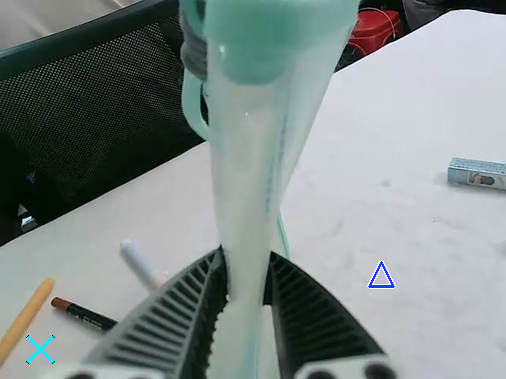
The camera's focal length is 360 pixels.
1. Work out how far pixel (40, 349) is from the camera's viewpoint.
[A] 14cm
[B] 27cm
B
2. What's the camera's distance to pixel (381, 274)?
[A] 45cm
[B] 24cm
B
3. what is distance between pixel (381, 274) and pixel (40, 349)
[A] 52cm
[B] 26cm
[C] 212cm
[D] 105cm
B
